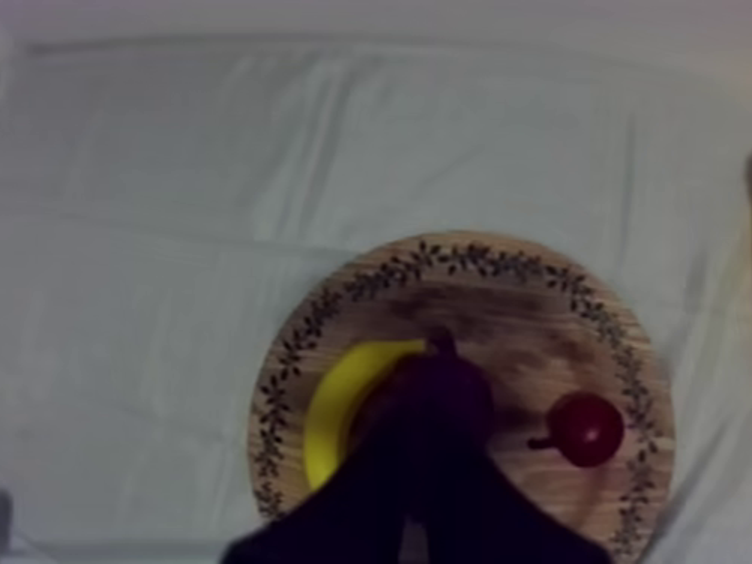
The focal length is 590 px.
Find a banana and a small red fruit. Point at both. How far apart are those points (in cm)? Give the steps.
Banana: at (360, 369), depth ≈ 39.3 cm
Small red fruit: at (584, 416), depth ≈ 35.3 cm
Gap across the image ≈ 14.7 cm
Depth gap = 39.3 − 35.3 = 4.0 cm
Total distance = √(gap across the image² + depth gap²) = √(14.7² + 4.0²) = 15.2 cm
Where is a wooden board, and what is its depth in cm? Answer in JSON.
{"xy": [542, 326], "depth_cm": 40.8}
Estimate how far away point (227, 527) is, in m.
0.40
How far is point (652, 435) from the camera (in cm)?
37.5
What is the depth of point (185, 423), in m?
0.42
